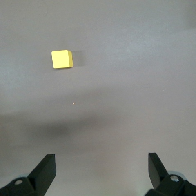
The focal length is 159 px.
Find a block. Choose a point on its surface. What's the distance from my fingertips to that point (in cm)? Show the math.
Where the fingertips would meet: at (102, 156), depth ≈ 16.4 cm
Block: at (62, 59), depth ≈ 47.2 cm
Ahead = object depth − fingertip depth = 47.2 − 16.4 = 30.8 cm
Right of the fingertips ≈ -13.9 cm
Down from the fingertips ≈ -17.7 cm
Straight-line distance = √(ahead² + right² + down²) = √(30.8² + (-13.9)² + (-17.7)²) = 38.1 cm
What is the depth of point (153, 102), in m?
0.551
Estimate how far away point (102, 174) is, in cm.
61.0
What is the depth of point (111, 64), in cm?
52.6
